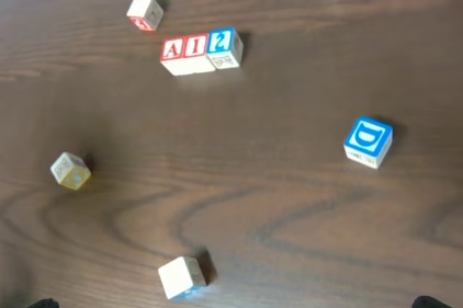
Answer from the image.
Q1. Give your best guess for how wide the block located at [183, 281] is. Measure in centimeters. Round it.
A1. 4cm.

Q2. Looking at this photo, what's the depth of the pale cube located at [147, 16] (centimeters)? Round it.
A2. 45cm.

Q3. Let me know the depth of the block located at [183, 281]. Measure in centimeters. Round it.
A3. 32cm.

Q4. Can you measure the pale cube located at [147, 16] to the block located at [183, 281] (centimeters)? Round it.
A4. 33cm.

